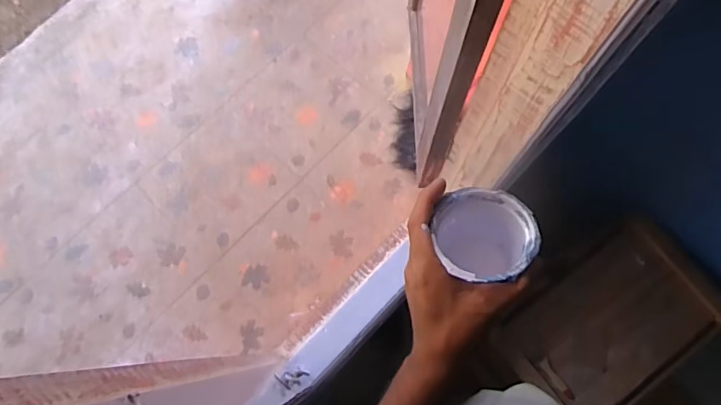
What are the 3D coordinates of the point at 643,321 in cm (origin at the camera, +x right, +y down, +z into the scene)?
(72.4, 30.3, 128.4)

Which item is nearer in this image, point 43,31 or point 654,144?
point 654,144

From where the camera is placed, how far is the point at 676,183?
127.7cm

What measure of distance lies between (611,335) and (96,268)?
1571 mm

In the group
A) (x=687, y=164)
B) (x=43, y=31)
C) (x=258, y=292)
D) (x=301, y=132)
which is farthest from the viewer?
(x=43, y=31)

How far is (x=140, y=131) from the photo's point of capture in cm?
182.8

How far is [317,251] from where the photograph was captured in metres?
1.67

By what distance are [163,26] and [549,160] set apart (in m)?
1.52

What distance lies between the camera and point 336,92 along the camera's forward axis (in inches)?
72.74

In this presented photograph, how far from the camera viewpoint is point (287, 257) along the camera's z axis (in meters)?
1.68

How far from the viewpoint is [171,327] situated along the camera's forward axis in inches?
62.71

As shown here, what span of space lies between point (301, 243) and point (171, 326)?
48.5cm

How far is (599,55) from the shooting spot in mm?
448

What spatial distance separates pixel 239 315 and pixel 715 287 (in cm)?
135.2

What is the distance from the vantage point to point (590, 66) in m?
0.47

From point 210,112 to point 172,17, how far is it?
1.436 ft

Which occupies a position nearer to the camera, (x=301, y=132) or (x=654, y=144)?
(x=654, y=144)

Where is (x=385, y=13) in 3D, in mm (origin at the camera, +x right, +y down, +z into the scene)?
(94, -723, 1916)

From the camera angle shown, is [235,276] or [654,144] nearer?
[654,144]

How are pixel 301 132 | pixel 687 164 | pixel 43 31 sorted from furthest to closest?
pixel 43 31 → pixel 301 132 → pixel 687 164

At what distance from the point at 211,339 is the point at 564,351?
1.04m

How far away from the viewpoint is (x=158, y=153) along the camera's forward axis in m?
1.81

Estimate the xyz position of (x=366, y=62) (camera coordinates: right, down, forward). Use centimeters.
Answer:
(2.2, -52.1, 187.1)
